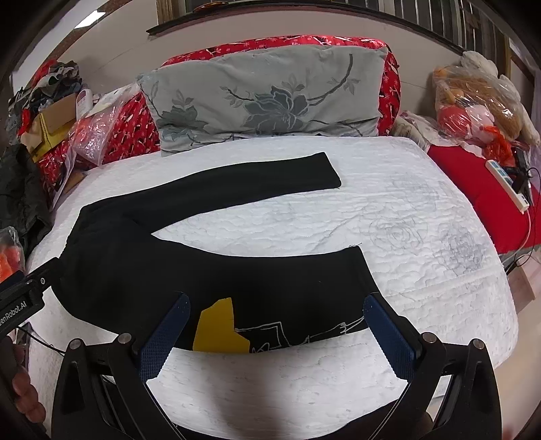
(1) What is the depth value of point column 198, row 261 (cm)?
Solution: Maybe 24.0 centimeters.
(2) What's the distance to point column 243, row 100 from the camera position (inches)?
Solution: Around 16.8 inches.
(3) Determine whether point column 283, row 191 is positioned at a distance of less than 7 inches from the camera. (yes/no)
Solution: No
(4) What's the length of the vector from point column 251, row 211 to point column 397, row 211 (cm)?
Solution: My estimate is 22.6 centimeters.
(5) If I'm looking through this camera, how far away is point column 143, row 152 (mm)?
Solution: It's about 600 millimeters away.
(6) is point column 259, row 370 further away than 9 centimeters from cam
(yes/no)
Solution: Yes
